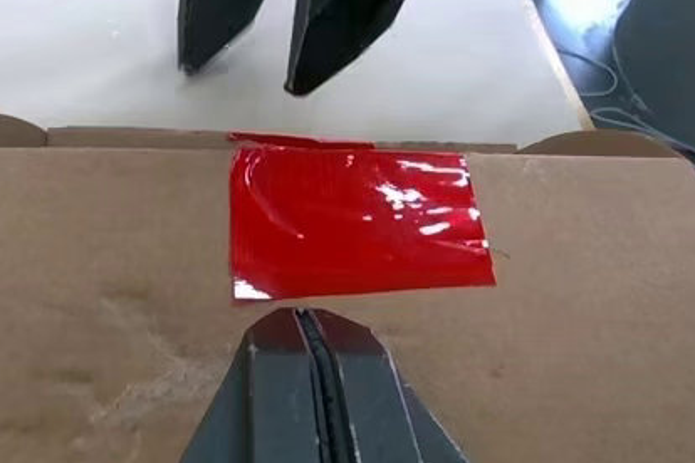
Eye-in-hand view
- need width of the red tape at (360, 218)
Give it in centimeters. Roughly is fine. Just the number.
= 5
- depth from camera for the red tape at (360, 218)
Give it in centimeters. Roughly is fine. Just the number.
= 12
